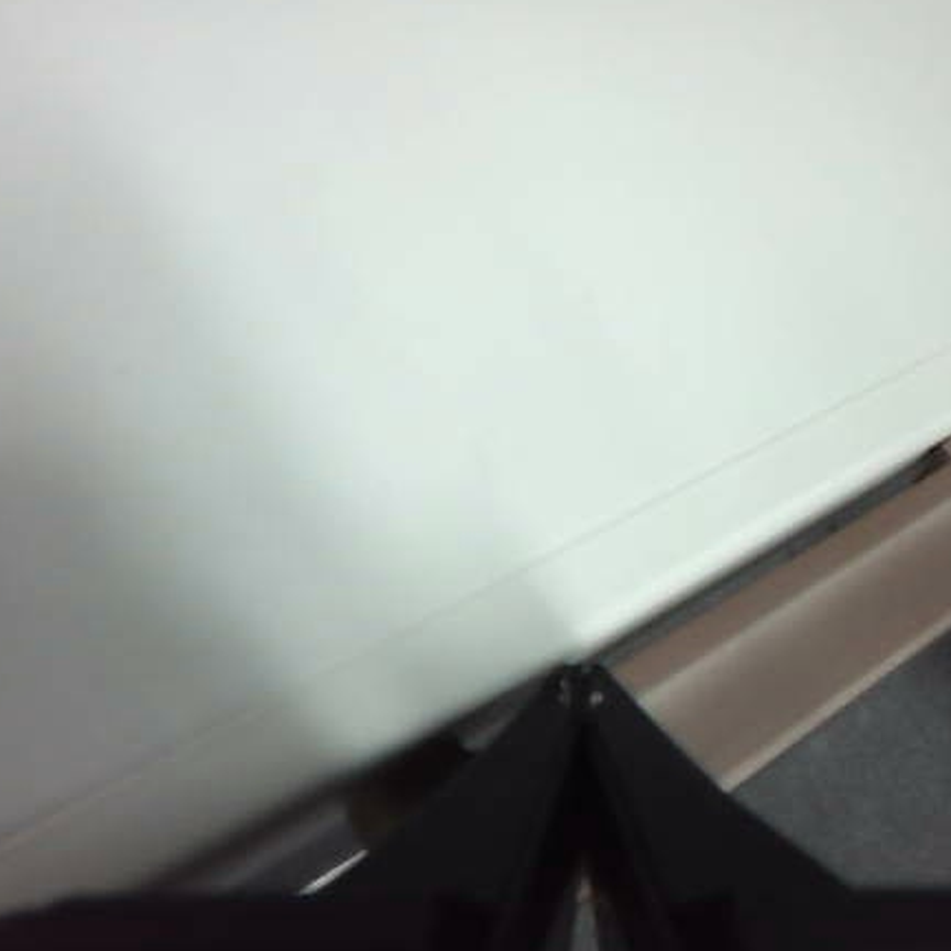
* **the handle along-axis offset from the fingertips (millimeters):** 37
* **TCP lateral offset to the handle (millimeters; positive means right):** 40
